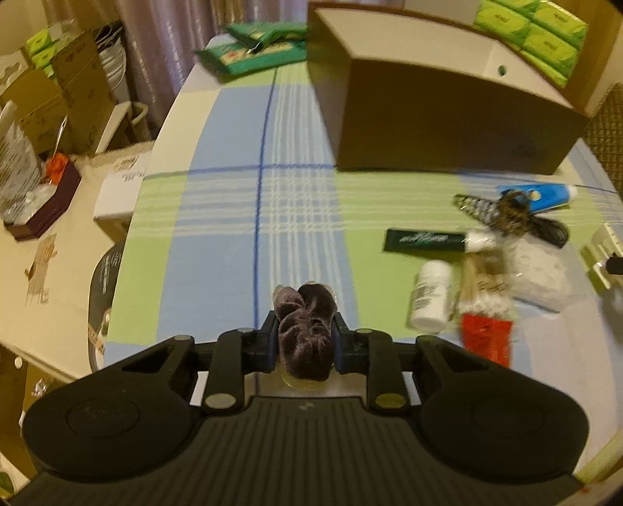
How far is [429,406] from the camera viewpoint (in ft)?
0.18

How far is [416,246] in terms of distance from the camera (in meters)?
0.22

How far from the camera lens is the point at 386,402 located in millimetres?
60

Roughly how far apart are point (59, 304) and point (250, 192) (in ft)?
1.82

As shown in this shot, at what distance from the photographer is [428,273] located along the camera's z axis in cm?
19.7

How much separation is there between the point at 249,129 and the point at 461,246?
255mm

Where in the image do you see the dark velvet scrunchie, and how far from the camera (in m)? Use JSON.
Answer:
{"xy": [306, 331], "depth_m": 0.132}

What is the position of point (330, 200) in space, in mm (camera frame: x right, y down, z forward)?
(22, -44, 261)

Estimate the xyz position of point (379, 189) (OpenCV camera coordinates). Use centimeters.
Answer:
(7.0, -5.7, 27.1)

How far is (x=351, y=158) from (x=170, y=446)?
0.870 feet

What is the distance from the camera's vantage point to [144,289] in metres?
0.21

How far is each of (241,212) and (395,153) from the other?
0.16 metres

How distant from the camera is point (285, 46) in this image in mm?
398

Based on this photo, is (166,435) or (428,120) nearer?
(166,435)

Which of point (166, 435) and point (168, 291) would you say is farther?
point (168, 291)

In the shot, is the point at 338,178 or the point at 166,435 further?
the point at 338,178

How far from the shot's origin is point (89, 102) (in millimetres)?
729

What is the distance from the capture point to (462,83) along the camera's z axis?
0.19m
